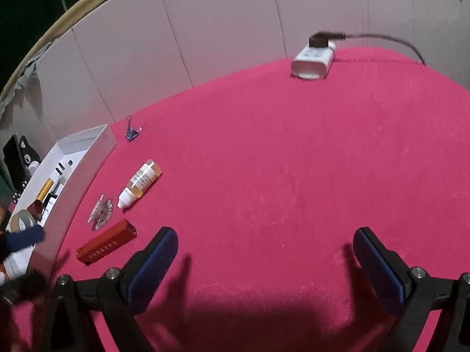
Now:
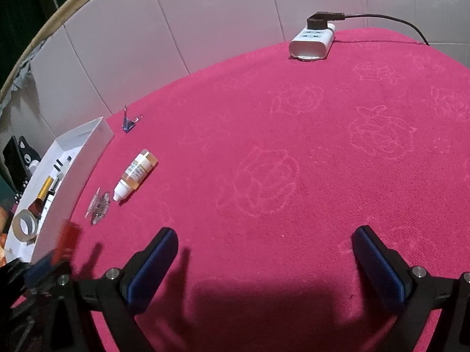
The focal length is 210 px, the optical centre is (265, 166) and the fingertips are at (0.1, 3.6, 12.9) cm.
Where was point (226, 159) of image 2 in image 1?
[229, 174]
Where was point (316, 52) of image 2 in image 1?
[316, 71]
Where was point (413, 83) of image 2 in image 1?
[408, 104]
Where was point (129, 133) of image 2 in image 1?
[132, 142]
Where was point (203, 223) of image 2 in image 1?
[206, 233]
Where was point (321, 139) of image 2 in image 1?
[320, 158]
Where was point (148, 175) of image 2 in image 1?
[153, 185]
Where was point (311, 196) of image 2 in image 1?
[310, 211]
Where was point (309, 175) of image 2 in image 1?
[308, 191]
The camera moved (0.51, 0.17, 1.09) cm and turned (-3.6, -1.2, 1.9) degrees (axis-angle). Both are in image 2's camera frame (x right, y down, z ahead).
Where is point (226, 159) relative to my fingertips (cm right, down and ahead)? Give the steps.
In image 1: (229, 174)
Lens distortion: small
Corrected for the turn = (229, 174) rotated by (3.6, 1.2, -1.9) degrees = (234, 162)
Disparity in x = 234 − 226 = 8 px, too small to triangulate
Depth by eye ≈ 17.7 cm
Right of the camera = (x − centre x) × depth / focal length = (226 − 265) × 17.7 / 210 = -3.3 cm
Down from the camera = (y − centre y) × depth / focal length = (159 − 166) × 17.7 / 210 = -0.6 cm
From the fingertips = (right, down, depth) − fingertips = (-3.3, -0.6, 17.7) − (0.1, 3.6, 12.9) = (-3.4, -4.2, 4.8) cm
Would the fingertips close on that exact spot? no
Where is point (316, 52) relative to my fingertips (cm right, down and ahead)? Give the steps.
In image 1: (316, 71)
Lens distortion: too large to triangulate
Depth by eye ≈ 26.0 cm
Right of the camera ≈ 7.1 cm
Down from the camera ≈ -16.3 cm
From the fingertips = (right, down, depth) − fingertips = (7.1, -16.3, 26.0) − (0.1, 3.6, 12.9) = (7.0, -19.9, 13.1) cm
Would the fingertips close on that exact spot? no
